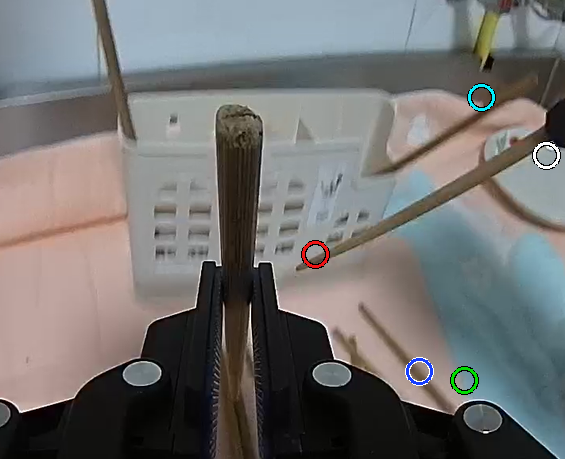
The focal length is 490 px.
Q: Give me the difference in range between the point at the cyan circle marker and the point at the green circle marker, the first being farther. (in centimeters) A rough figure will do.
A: 24 centimetres
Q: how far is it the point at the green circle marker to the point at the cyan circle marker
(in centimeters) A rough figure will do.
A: 39 centimetres
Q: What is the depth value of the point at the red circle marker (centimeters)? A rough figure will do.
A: 37 centimetres
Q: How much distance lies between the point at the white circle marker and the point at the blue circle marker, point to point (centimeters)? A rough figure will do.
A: 39 centimetres
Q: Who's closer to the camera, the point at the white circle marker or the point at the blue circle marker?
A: the point at the blue circle marker
